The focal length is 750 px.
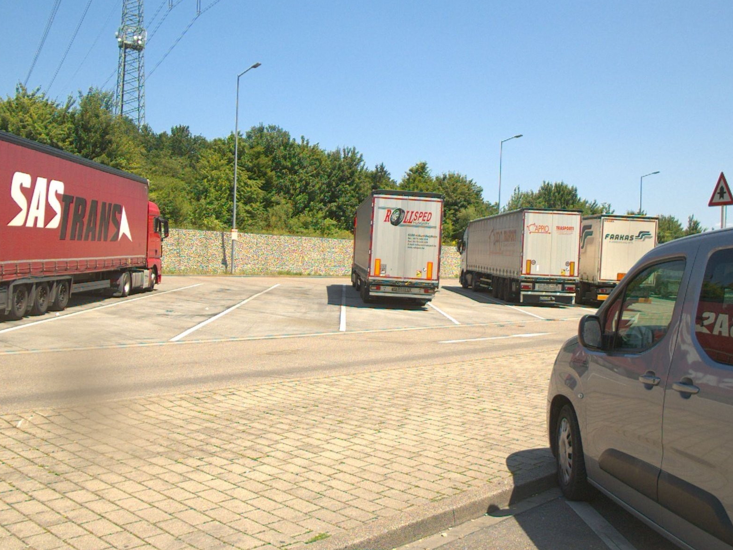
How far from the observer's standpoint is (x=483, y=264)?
1599 inches

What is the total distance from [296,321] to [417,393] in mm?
12418

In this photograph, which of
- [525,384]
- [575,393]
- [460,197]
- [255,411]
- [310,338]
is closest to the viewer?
[575,393]

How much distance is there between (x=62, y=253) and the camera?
19623 mm

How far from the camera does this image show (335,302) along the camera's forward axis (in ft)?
93.5

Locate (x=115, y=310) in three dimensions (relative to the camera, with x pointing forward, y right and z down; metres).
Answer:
(21.13, -7.06, 0.96)

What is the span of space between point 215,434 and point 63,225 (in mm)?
15189

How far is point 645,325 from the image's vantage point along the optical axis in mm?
4551

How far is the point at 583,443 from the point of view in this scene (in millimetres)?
5039

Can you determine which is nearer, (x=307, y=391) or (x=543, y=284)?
(x=307, y=391)

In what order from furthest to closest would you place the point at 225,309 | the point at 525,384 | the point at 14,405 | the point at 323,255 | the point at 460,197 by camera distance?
the point at 460,197, the point at 323,255, the point at 225,309, the point at 525,384, the point at 14,405

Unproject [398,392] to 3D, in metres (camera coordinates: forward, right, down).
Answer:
(8.57, 0.37, 1.28)

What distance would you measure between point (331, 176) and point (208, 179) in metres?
11.4

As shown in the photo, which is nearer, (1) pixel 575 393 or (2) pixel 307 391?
(1) pixel 575 393

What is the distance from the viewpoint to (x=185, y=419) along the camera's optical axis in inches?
267

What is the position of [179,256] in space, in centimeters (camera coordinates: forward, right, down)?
(4572, -1138, -107)

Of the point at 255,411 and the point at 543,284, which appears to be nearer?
the point at 255,411

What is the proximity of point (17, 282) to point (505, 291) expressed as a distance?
2332 cm

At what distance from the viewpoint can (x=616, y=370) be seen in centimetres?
456

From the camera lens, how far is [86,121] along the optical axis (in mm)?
43605

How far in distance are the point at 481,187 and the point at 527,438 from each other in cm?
6842

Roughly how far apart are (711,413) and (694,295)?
1.96 feet

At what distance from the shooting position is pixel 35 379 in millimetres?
9747
